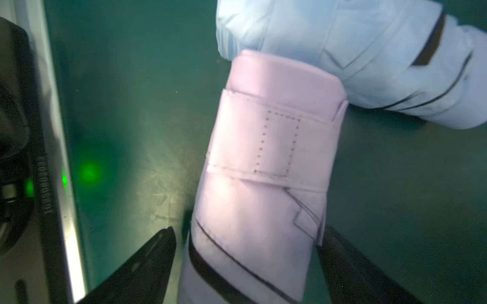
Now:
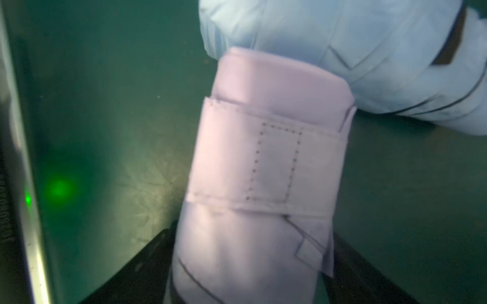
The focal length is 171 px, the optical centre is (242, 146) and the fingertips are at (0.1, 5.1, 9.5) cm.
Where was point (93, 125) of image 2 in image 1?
[120, 116]
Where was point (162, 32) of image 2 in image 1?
[180, 36]
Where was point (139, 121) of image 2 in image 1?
[159, 113]
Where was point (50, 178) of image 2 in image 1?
[83, 161]
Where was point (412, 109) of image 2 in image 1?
[398, 104]
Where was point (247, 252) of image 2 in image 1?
[254, 216]
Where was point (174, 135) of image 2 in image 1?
[189, 126]
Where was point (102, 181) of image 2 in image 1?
[126, 164]
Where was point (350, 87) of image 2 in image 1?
[342, 84]
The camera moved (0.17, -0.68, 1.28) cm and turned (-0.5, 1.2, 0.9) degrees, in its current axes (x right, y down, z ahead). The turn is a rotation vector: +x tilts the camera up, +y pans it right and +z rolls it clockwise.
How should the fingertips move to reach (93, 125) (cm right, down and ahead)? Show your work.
In image 1: (120, 116)
Lens distortion: small
With the camera's turn undone = (120, 116) rotated by (0.5, -1.2, -0.9) degrees = (114, 116)
Parallax in x = 114 - 93 = 21 px
Pixels from centre = 114 - 242 = -128 px
Depth = (focal length × move right - pixels from centre × move ahead) / parallax = (171 × 0.17 - (-128) × 1.28) / 21 = (29.07 - (-163.84)) / 21 = 192.91 / 21 = 9.2 cm
Right of the camera ≈ -8.1 cm
Down from the camera ≈ -1.0 cm
From the fingertips = (right, down, depth) - fingertips = (-8.1, -1.0, 9.2) - (0.1, 5.1, 9.5) = (-8.2, -6.1, -0.3) cm
Would closing now pinch that exact spot? no
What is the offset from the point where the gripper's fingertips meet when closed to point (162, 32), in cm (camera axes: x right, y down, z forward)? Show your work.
In image 1: (180, 36)
Lens distortion: small
With the camera's turn undone = (180, 36) rotated by (0.5, -1.2, -0.9) degrees = (174, 34)
Parallax in x = 174 - 162 = 12 px
Pixels from centre = 174 - 242 = -68 px
Depth = (focal length × move right - pixels from centre × move ahead) / parallax = (171 × 0.17 - (-68) × 1.28) / 12 = (29.07 - (-87.04)) / 12 = 116.11 / 12 = 9.7 cm
Right of the camera ≈ -4.6 cm
Down from the camera ≈ -6.0 cm
From the fingertips = (right, down, depth) - fingertips = (-4.6, -6.0, 9.7) - (0.1, 5.1, 9.5) = (-4.7, -11.1, 0.2) cm
Would closing now pinch that exact spot? no
